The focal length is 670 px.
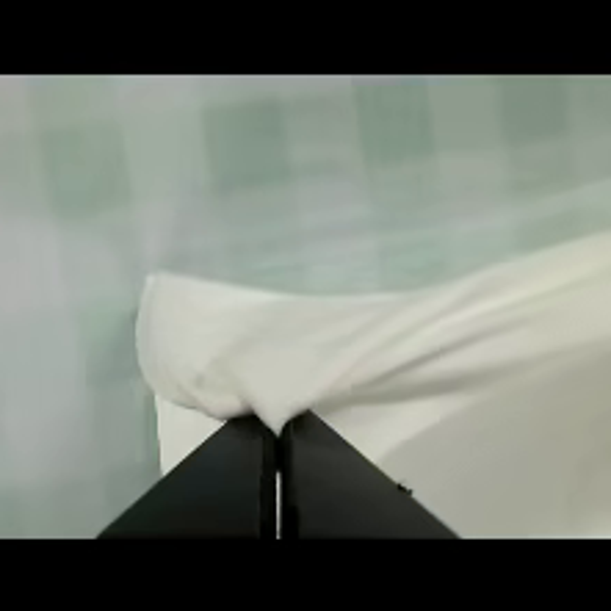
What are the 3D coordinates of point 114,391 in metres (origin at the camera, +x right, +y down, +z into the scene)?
(-0.094, 0.042, 0.325)

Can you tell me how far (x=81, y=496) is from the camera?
0.324 metres

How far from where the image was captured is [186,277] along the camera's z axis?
1.080 ft

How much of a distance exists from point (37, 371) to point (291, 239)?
0.141 meters

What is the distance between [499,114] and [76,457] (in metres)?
0.281

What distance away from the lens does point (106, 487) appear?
326 mm

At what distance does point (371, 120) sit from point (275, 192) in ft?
0.205

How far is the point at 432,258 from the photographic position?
0.354 m

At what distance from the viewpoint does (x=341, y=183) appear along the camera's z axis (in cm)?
34.2

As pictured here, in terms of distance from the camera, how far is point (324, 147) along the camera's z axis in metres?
0.339

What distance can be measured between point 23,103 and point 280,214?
0.132 metres

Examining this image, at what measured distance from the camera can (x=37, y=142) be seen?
311 millimetres

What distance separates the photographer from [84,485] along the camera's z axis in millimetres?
324

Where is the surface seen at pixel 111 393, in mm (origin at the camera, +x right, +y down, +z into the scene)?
(-96, 44, 325)

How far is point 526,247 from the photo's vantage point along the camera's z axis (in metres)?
0.363

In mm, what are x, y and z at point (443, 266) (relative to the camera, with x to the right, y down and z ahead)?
(73, -21, 355)

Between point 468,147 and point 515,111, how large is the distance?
0.033 m

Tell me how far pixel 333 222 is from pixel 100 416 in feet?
0.498
